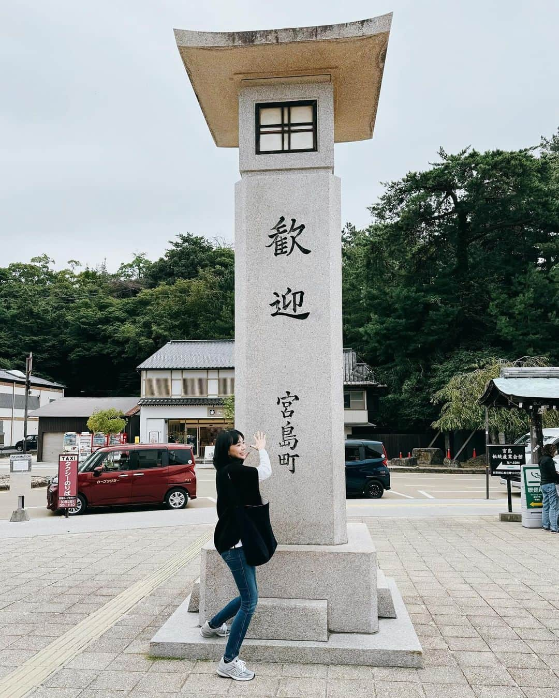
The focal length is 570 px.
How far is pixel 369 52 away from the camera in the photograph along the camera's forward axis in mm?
5176

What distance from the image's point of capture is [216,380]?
3612 centimetres

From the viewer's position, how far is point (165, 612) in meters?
5.61

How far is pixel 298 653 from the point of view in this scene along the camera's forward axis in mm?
4281

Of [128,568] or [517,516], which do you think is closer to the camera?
[128,568]

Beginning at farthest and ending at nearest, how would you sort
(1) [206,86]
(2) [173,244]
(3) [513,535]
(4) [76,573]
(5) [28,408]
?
(2) [173,244]
(5) [28,408]
(3) [513,535]
(4) [76,573]
(1) [206,86]

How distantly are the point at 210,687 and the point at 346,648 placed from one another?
3.40 ft

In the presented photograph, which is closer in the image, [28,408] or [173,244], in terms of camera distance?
[28,408]

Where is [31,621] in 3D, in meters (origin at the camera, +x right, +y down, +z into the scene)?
(-2.31, 2.54, 5.34)

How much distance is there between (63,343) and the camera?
52.0m

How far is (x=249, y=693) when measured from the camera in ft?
12.4

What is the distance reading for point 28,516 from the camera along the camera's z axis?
483 inches

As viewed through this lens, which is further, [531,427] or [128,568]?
[531,427]

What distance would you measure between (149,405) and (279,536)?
104 feet

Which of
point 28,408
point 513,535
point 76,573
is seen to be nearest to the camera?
point 76,573

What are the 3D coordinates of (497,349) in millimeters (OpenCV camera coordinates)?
(11895, 42, 31266)

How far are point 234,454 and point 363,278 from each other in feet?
111

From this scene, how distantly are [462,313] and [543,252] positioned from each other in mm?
5337

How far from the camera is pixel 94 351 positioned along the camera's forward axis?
50.8 meters

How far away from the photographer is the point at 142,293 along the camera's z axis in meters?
53.2

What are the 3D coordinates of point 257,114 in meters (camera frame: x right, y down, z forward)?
(-0.21, -2.25, 5.50)

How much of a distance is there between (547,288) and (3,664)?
100 ft

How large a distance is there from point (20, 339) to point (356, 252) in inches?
1229
